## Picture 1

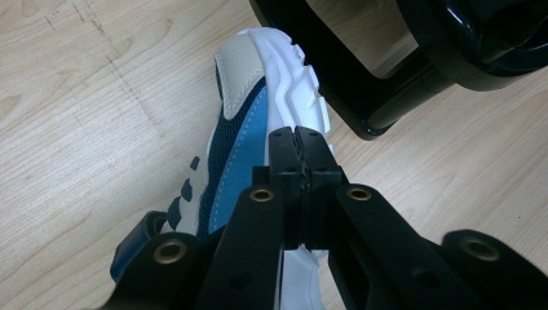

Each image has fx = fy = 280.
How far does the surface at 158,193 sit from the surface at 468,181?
240 mm
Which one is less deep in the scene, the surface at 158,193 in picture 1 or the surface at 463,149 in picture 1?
the surface at 158,193 in picture 1
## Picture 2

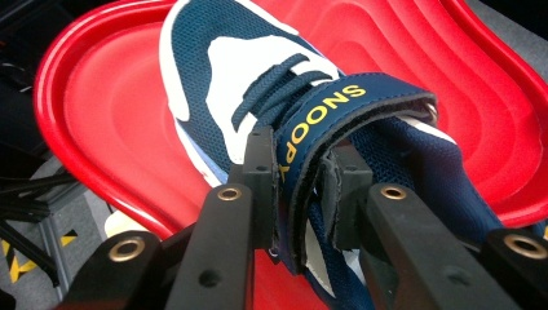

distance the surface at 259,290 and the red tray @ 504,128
216 mm
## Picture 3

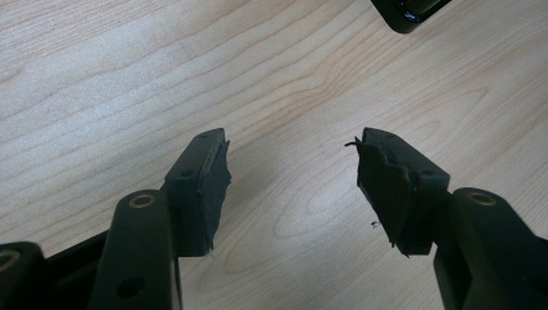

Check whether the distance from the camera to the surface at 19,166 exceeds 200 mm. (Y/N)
N
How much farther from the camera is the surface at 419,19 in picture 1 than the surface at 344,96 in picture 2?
25 mm
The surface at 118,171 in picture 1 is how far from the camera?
187 mm
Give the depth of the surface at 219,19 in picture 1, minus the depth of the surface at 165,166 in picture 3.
86 mm
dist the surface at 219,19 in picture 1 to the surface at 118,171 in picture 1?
139 mm
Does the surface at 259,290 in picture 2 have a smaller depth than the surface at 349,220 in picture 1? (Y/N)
N
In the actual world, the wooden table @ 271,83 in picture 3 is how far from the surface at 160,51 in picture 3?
59 mm
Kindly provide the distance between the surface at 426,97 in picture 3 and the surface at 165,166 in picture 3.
161 mm
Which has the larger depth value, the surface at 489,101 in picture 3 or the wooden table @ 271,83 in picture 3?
the surface at 489,101 in picture 3
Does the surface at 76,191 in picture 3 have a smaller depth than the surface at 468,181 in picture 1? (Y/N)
Y
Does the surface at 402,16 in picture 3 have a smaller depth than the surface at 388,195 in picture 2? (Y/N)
N
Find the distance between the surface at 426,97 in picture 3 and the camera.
178 mm
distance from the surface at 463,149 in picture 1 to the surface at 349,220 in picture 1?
217 mm
